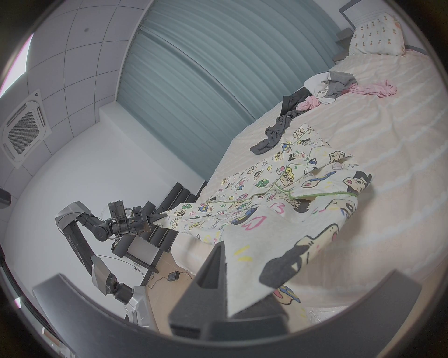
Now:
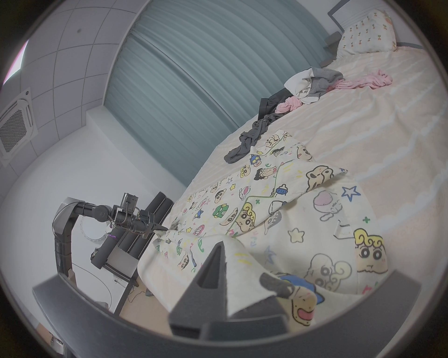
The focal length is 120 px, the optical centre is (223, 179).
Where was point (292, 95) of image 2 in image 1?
[311, 94]
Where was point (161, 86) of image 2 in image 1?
[177, 80]
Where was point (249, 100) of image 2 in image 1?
[266, 94]
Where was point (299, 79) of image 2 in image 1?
[318, 81]
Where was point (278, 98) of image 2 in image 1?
[298, 97]
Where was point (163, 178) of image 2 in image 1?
[180, 170]
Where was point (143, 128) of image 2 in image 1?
[159, 121]
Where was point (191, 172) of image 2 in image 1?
[207, 163]
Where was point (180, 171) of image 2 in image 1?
[197, 162]
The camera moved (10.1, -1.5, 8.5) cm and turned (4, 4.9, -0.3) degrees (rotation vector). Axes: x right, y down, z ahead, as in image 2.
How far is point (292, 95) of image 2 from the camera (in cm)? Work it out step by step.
Same point in image 1: (311, 94)
Lens distortion: too large to triangulate
Depth by eye ≈ 45.1 cm
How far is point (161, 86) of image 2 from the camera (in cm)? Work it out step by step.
Same point in image 1: (177, 80)
Lens distortion: too large to triangulate
Depth by eye ≈ 136.8 cm
